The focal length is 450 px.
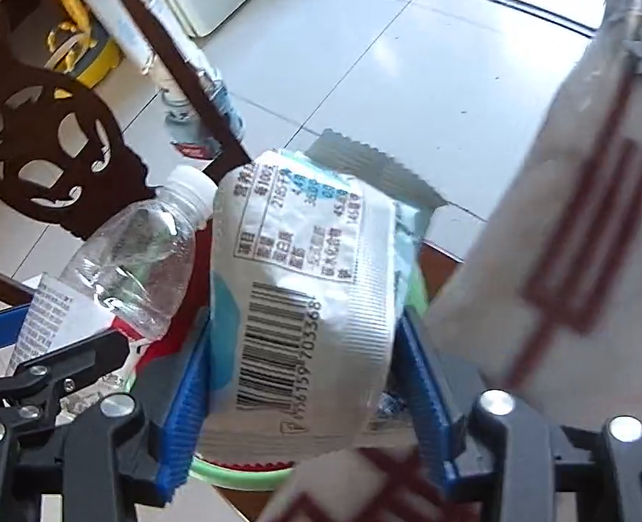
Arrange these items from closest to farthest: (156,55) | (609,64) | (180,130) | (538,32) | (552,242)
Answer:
1. (552,242)
2. (609,64)
3. (156,55)
4. (180,130)
5. (538,32)

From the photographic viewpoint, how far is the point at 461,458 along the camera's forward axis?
0.070 m

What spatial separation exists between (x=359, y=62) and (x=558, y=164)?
1147 mm

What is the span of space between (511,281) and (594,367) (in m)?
0.064

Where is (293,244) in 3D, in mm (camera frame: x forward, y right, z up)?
(101, -6, 4)

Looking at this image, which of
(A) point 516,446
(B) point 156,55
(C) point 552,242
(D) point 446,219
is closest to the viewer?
(A) point 516,446

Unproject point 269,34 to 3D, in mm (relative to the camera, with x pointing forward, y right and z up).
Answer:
(1392, -174, 768)

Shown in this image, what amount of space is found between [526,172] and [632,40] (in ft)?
0.470

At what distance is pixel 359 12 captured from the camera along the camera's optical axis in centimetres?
133.0

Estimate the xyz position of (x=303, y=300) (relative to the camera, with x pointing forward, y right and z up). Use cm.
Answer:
(9.7, -0.4, -0.9)

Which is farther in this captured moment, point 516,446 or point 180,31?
point 180,31

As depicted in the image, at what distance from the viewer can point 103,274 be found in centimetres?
18.0

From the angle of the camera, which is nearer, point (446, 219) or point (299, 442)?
point (299, 442)

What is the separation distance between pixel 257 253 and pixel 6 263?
169.9 centimetres

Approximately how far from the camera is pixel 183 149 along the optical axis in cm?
63.6

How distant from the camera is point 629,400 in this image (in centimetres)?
17.9

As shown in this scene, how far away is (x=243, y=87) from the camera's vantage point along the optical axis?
4.352 ft

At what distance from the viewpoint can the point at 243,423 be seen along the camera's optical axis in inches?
4.00

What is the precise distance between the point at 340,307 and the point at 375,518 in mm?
153

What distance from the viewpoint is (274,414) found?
0.101 meters

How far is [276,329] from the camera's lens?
97mm

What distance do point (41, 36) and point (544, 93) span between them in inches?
90.69

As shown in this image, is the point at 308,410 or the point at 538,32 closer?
the point at 308,410
